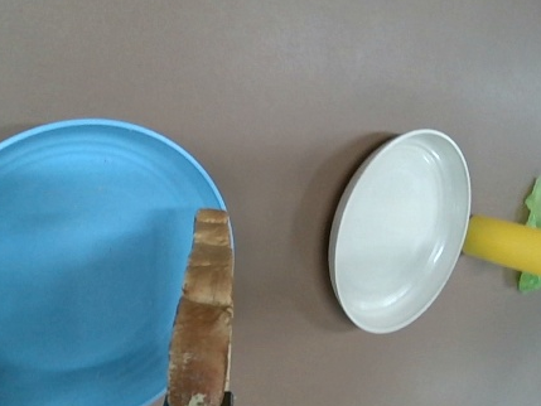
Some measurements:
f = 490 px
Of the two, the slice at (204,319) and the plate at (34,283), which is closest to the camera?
The slice, I think.
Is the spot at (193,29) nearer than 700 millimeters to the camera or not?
yes
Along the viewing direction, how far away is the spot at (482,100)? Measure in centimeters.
It's roughly 56.0 centimeters from the lens.
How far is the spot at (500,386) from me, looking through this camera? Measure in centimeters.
It's about 78.5 centimeters away.
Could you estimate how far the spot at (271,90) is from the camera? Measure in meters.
Roughly 0.375 meters.
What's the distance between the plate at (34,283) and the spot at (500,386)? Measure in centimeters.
Somewhere around 75.5 centimeters.
